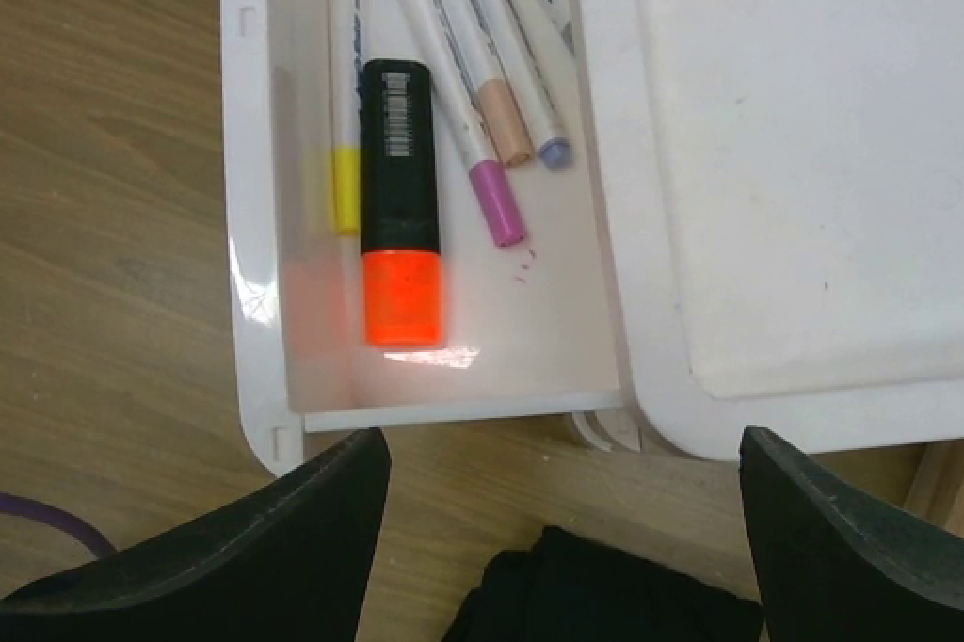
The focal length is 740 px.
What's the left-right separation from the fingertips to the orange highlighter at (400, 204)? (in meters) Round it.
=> left by 0.06
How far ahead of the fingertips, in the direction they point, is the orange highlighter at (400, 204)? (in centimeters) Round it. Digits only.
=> 13
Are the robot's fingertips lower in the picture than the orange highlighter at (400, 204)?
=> yes
